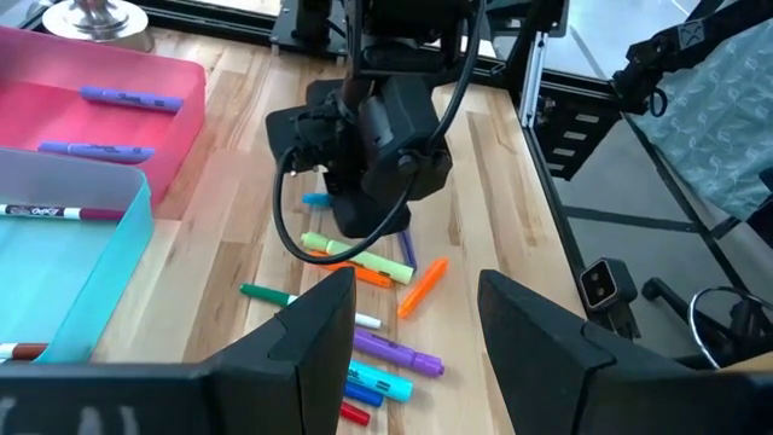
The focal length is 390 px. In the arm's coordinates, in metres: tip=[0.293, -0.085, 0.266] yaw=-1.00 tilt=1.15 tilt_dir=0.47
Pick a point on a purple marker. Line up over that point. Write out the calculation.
Purple marker: at (371, 344)
Spot straight below the gripper: below the image
Error right in the image ≈ 0.025 m
Error up in the image ≈ 0.107 m
Image right, in the arm's axes = (cos(yaw), sin(yaw)) = (cos(-1.00), sin(-1.00)) = (0.540, -0.841)
Image up, in the arm's axes = (-sin(yaw), cos(yaw)) = (0.841, 0.540)
Move = error right · image right + error up · image up = 0.025 · (0.540, -0.841) + 0.107 · (0.841, 0.540) = (0.103, 0.037) m
New position = tip + move = (0.293, -0.085) + (0.103, 0.037) = (0.396, -0.048) m
Distance to move = √(0.103² + 0.037²) = 0.109 m
Lined up already (within 0.02 m)? 0.109 ≥ 0.02, so no
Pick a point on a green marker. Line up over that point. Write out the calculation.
Green marker: at (315, 242)
Spot straight below the gripper: below the image
Error right in the image ≈ -0.039 m
Error up in the image ≈ 0.212 m
Image right, in the arm's axes = (cos(yaw), sin(yaw)) = (cos(-1.00), sin(-1.00)) = (0.540, -0.841)
Image up, in the arm's axes = (-sin(yaw), cos(yaw)) = (0.841, 0.540)
Move = error right · image right + error up · image up = -0.039 · (0.540, -0.841) + 0.212 · (0.841, 0.540) = (0.157, 0.147) m
New position = tip + move = (0.293, -0.085) + (0.157, 0.147) = (0.450, 0.062) m
Distance to move = √(0.157² + 0.147²) = 0.215 m
Lined up already (within 0.02 m)? 0.215 ≥ 0.02, so no
